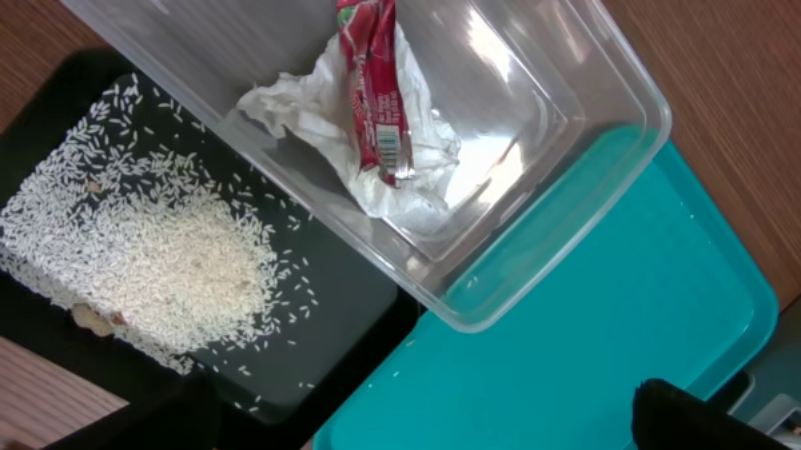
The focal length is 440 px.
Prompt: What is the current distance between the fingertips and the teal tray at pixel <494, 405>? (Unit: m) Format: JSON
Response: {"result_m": 0.345}

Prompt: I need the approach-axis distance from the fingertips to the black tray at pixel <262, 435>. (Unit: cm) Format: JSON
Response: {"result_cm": 18.0}

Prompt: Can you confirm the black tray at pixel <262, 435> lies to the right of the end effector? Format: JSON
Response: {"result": false}

